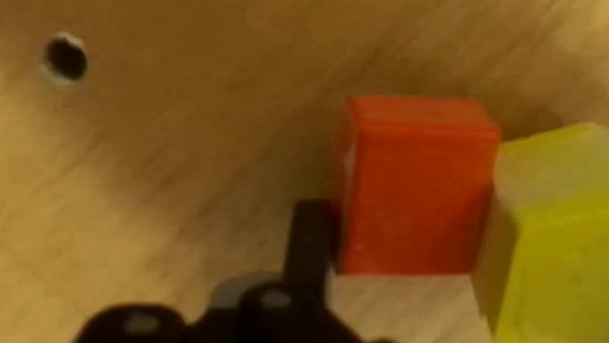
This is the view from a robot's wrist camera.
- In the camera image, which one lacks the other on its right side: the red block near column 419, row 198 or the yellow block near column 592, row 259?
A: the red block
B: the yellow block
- B: the yellow block
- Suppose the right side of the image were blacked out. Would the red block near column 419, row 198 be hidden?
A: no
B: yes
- B: yes
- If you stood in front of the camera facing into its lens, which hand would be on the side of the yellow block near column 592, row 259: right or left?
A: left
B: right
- A: left
